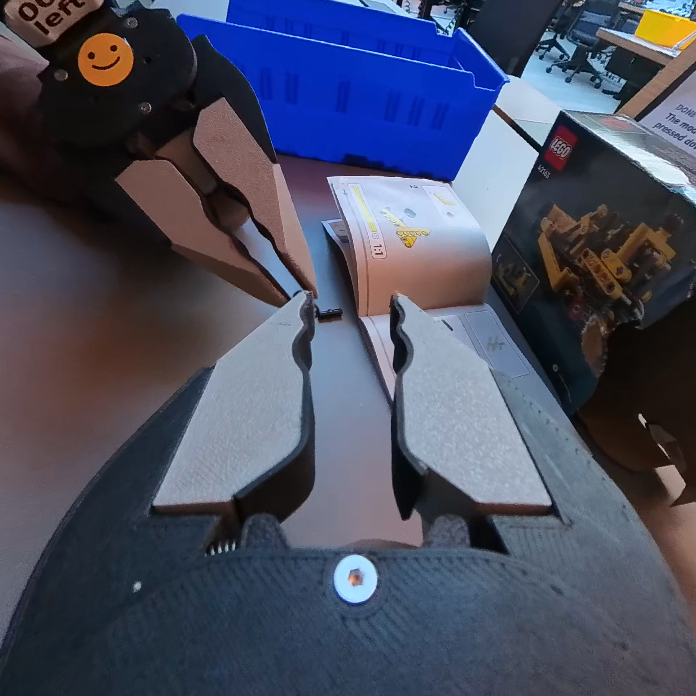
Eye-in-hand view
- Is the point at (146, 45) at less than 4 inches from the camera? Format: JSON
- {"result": false}
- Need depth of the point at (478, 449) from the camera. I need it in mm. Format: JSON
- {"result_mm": 74}
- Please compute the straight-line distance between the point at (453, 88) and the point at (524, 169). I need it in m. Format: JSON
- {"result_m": 0.189}
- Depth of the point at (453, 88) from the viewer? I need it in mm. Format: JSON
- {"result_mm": 308}
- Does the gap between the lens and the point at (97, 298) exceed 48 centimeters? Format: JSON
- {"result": false}
